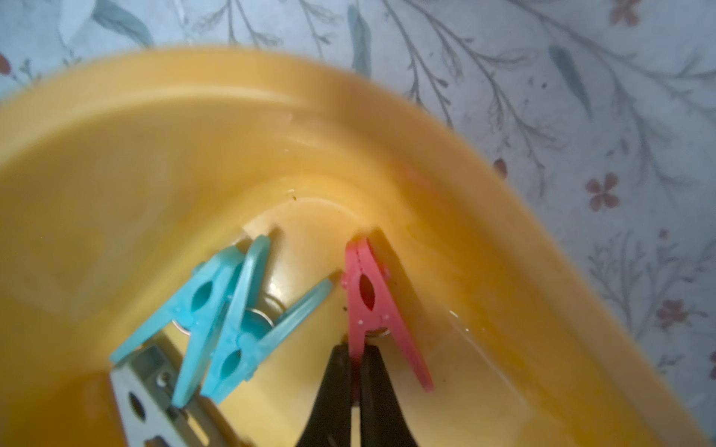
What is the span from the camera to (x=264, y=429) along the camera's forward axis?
103mm

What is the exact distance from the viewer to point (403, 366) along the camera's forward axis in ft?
0.328

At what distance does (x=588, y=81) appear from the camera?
93 millimetres

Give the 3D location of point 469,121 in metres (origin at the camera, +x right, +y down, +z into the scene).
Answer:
(0.043, -0.034, 0.094)

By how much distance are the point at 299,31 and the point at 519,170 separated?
0.095 meters

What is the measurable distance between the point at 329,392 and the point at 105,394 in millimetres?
90

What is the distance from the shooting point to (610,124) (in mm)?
95

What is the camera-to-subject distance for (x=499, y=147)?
0.095 m

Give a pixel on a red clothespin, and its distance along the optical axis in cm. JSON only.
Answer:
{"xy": [366, 285], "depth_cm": 8.7}

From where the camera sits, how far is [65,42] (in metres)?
0.088

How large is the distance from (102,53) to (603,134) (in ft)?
0.612

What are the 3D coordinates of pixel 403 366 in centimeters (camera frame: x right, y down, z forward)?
(1.9, 5.5, 10.0)

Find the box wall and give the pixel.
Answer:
(194, 135)

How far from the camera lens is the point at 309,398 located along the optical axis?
3.99 inches

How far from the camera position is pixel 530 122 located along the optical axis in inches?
3.73

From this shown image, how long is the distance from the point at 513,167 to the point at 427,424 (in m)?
0.103

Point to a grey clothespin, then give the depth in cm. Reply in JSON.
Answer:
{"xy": [143, 394], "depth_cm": 8.7}
